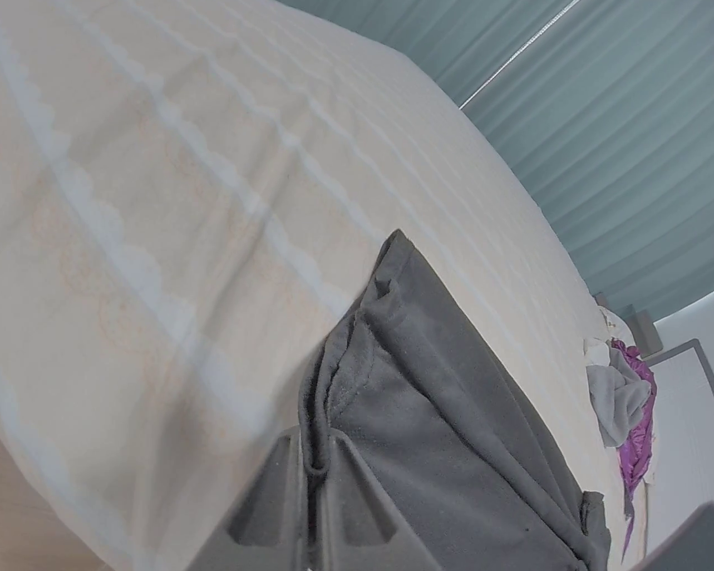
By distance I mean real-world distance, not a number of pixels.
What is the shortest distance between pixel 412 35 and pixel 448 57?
0.236 m

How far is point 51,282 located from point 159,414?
0.225 ft

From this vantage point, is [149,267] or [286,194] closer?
[149,267]

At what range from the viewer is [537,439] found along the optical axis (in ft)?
0.793

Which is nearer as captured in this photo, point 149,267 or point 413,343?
point 149,267

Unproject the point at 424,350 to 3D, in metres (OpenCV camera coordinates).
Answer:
(0.043, 0.040, 0.179)

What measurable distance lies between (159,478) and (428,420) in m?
0.147

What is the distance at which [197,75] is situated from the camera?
175 millimetres

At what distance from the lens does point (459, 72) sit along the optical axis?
1309mm

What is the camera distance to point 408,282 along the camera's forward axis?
208 millimetres

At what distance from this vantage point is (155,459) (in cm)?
7.8

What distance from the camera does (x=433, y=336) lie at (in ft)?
0.655

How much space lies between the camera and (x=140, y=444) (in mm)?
77

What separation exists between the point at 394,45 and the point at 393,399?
1.879 metres

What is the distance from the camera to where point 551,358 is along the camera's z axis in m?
0.381

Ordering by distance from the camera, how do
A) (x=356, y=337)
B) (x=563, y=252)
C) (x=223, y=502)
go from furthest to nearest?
(x=563, y=252), (x=356, y=337), (x=223, y=502)

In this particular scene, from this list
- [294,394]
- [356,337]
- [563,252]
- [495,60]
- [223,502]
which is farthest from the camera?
[495,60]

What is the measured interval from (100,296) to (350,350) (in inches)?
4.65

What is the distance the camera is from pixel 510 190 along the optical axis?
80.9 centimetres

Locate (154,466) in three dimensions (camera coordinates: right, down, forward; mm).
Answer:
(-70, 66, 77)

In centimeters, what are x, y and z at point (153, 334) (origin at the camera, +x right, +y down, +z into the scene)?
(-7.9, 2.0, 9.6)

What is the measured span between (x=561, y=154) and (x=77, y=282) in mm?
1839
